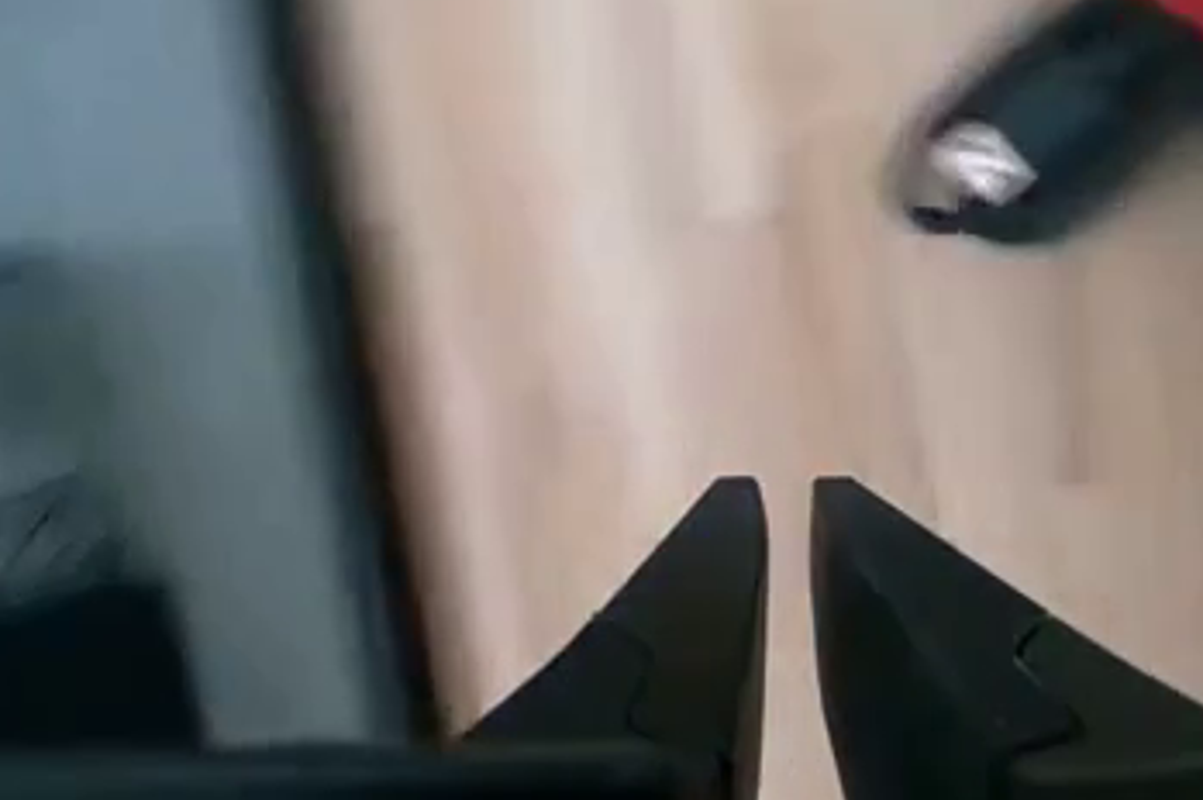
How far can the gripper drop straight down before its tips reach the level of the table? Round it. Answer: 5 in
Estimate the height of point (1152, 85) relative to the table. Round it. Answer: 1 in
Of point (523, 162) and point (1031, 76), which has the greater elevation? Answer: point (1031, 76)
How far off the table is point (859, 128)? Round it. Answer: 0 in
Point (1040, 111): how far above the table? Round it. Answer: 1 in
